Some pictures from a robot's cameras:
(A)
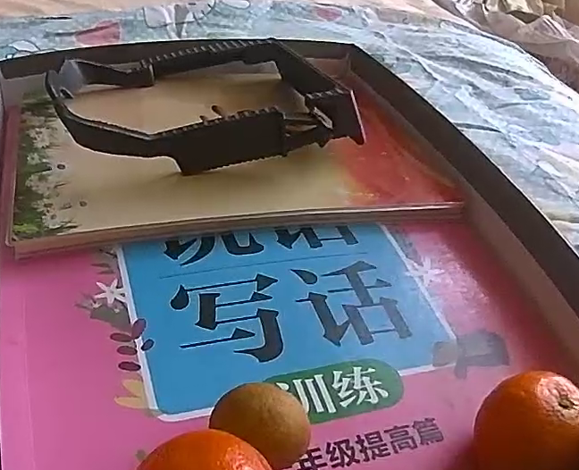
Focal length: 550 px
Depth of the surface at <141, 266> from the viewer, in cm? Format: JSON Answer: {"answer_cm": 20.1}
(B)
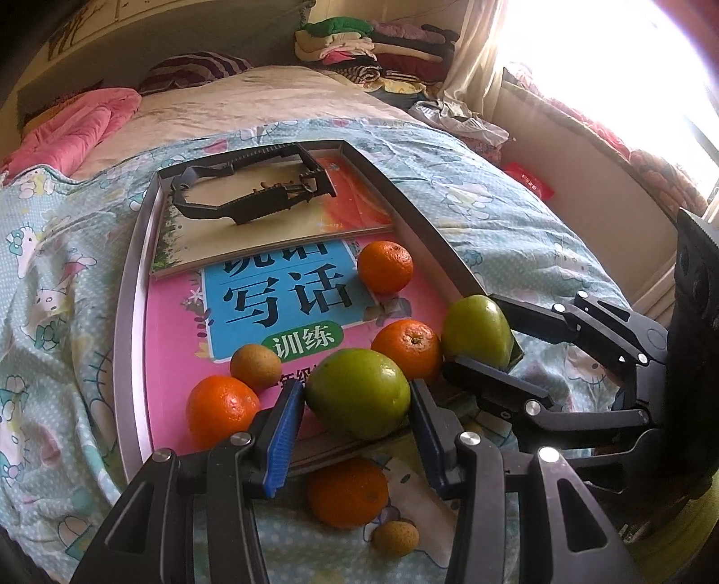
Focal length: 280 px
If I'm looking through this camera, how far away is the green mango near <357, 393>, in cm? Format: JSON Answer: {"answer_cm": 10.2}
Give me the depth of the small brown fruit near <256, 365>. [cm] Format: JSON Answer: {"answer_cm": 12.9}
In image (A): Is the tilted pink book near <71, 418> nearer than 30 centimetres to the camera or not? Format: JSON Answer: {"answer": true}
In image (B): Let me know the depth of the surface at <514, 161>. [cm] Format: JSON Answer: {"answer_cm": 127.1}
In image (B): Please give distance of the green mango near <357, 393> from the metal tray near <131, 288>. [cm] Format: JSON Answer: {"answer_cm": 17.0}
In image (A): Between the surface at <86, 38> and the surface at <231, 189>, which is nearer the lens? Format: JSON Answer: {"answer": "surface at <231, 189>"}
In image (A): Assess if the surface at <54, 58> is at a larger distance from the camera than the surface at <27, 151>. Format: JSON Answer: {"answer": true}
